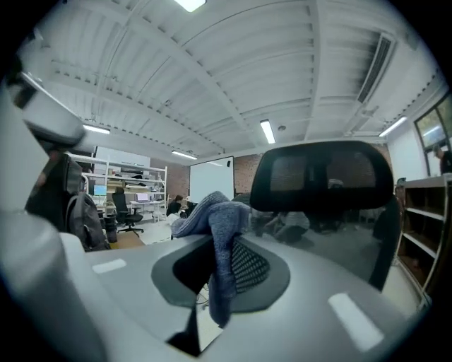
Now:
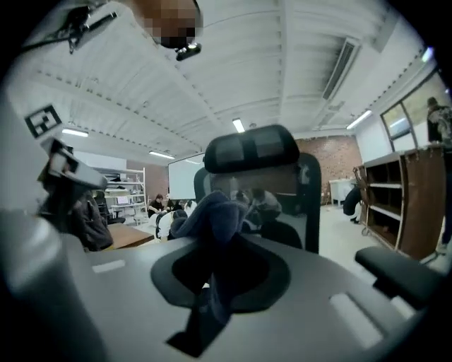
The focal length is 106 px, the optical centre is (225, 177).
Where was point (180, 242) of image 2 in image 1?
on the gripper
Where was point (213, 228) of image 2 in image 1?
on the gripper
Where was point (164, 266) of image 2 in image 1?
on the gripper
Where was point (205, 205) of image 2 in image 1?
on the gripper
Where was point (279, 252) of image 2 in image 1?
on the gripper
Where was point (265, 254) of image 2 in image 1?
on the gripper
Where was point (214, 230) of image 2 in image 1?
on the gripper
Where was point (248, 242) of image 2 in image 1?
on the gripper
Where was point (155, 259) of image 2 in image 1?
on the gripper
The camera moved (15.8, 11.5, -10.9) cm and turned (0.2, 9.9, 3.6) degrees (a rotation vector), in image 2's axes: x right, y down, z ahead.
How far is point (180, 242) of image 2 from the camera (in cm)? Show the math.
Same point in image 1: it moves with the camera, so can't triangulate
Depth by eye ≈ 7.0 cm
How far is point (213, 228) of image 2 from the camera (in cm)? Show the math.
Same point in image 1: it moves with the camera, so can't triangulate
Depth by eye ≈ 8.8 cm
